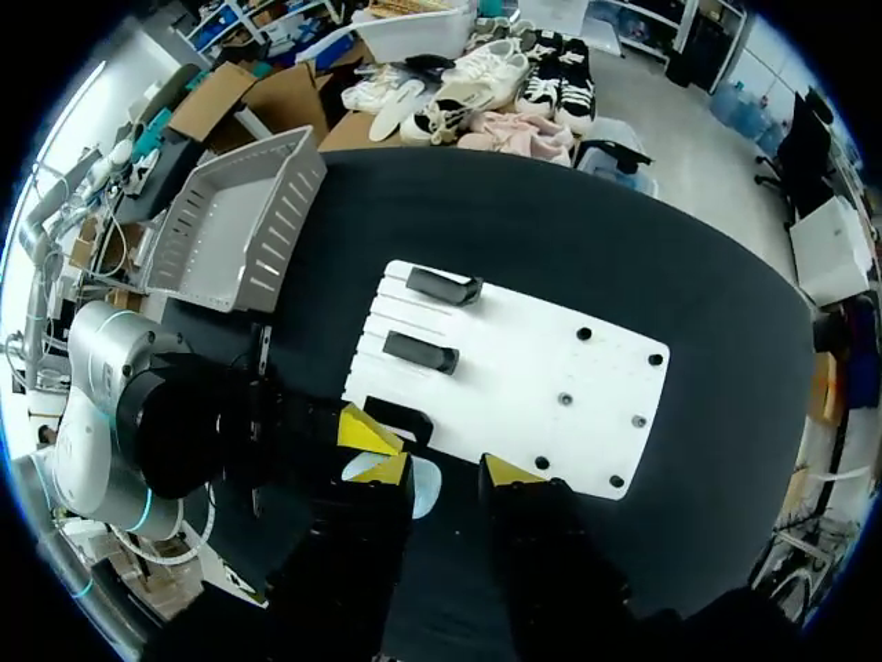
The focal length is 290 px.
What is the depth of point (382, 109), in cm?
59.2
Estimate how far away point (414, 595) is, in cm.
24.6
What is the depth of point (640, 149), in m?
0.966
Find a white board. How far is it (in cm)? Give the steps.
Position in the image: (525, 359)
Edge pixels: (483, 453), (532, 298)
Size in the image = √((532 − 483)² + (453 − 298)²) = 163 px
Actual size ≈ 14.8 cm
Distance from the camera = focal length × actual size / size in the image = 290 × 14.8 / 163 = 26.3 cm
